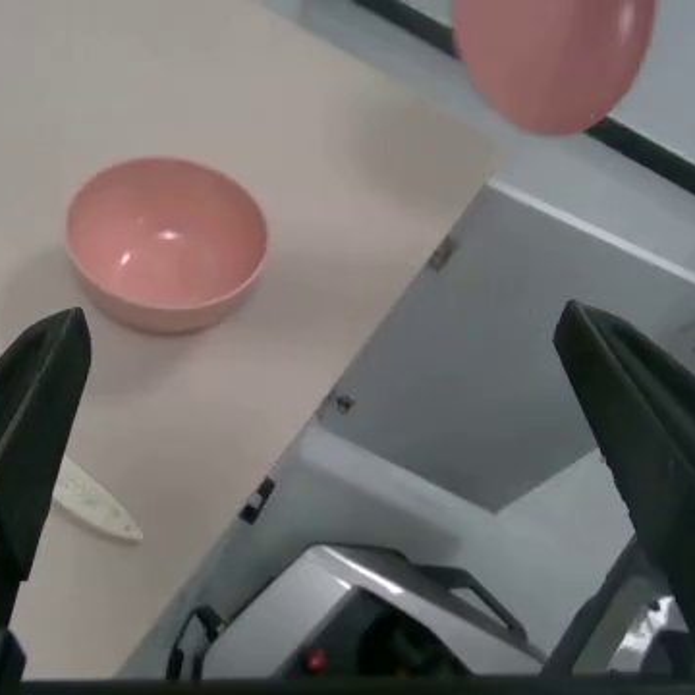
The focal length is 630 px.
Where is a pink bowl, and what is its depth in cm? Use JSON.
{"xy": [166, 244], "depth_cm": 49.0}
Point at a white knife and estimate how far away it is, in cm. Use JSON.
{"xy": [99, 508], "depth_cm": 37.0}
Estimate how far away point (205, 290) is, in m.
0.474
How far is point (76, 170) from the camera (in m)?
0.506
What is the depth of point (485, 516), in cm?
127.3
